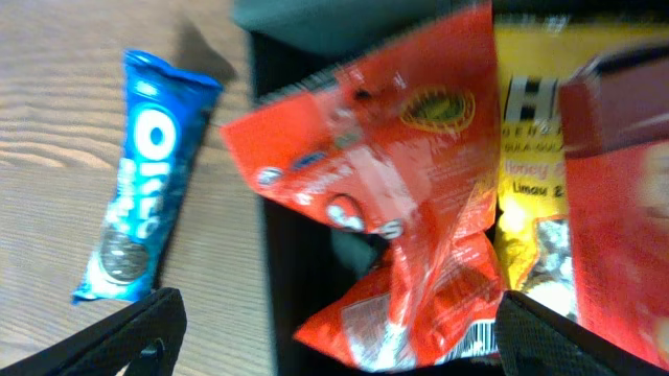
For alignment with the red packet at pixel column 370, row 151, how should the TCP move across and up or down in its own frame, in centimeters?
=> The gripper should go 1.3 cm to the right and 3.0 cm up.
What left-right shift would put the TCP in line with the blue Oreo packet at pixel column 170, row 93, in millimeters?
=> Approximately 99 mm to the left.
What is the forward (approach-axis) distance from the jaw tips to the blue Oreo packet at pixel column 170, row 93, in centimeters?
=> About 13.5 cm.
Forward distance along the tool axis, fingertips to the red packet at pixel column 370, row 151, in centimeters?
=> 4.5 cm more.
